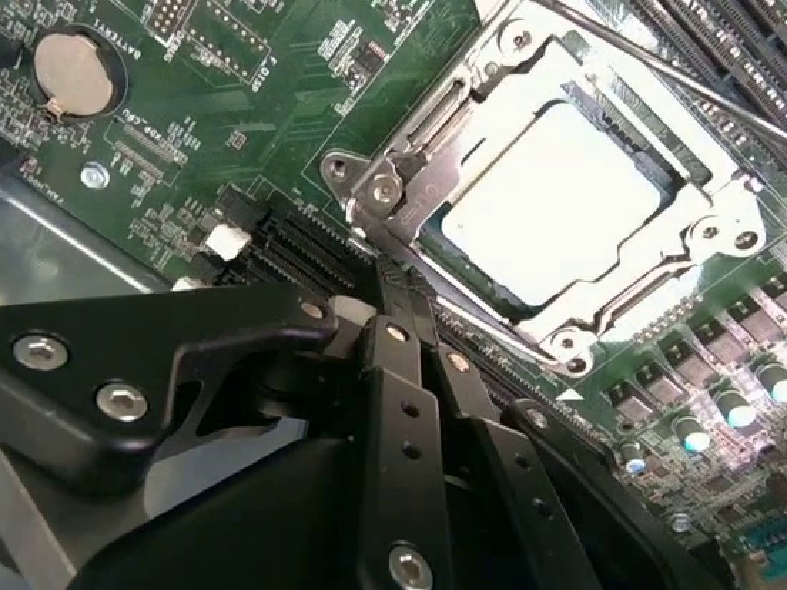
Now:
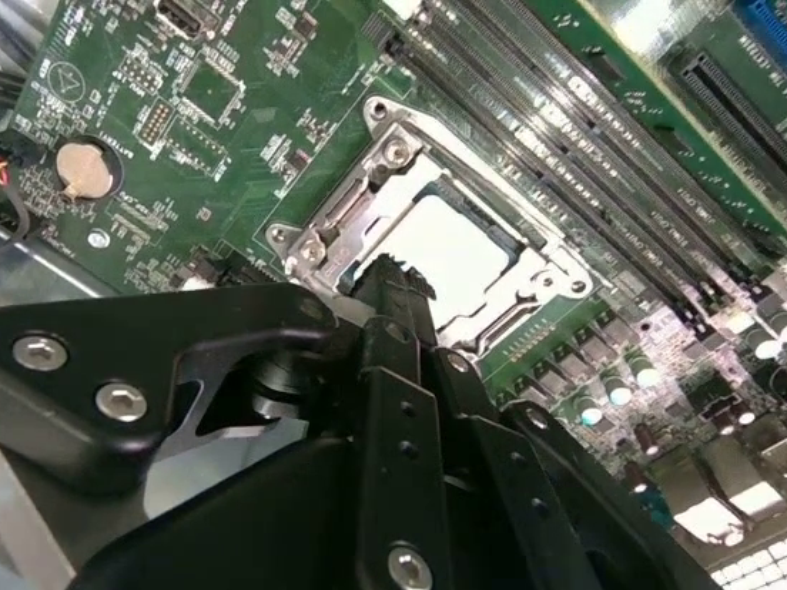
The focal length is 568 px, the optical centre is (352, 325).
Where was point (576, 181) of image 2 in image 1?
[770, 84]
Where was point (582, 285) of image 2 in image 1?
[752, 238]
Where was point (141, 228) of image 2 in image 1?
[152, 161]
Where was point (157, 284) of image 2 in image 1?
[172, 239]
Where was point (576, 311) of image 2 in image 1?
[736, 275]
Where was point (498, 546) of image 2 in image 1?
on the gripper
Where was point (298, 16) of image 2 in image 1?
out of view
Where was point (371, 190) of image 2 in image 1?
[474, 98]
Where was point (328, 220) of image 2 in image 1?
[411, 143]
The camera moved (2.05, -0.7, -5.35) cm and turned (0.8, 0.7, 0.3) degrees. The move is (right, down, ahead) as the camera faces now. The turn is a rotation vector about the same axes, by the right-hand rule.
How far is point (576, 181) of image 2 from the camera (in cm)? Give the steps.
Match in image 1: (770, 84)
Lens distortion: small
With the camera's turn undone = (770, 84) rotated by (-0.8, -0.7, -0.3) degrees = (756, 93)
Disparity in x = 756 - 576 = 180 px
Pixels from centre = 756 - 352 = 404 px
Depth = (focal length * move right - pixels from centre * move ahead) / disparity = (568 * 2.05 - 404 * (-5.35)) / 180 = (1164.4 - (-2161.4)) / 180 = 3325.8 / 180 = 18.5 cm
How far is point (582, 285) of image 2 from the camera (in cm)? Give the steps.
Match in image 1: (752, 238)
Lens distortion: small
With the camera's turn undone = (752, 238) rotated by (-0.8, -0.7, -0.3) degrees = (740, 245)
Disparity in x = 740 - 582 = 158 px
Pixels from centre = 740 - 352 = 388 px
Depth = (focal length * move right - pixels from centre * move ahead) / disparity = (568 * 2.05 - 388 * (-5.35)) / 158 = (1164.4 - (-2075.8)) / 158 = 3240.2 / 158 = 20.5 cm
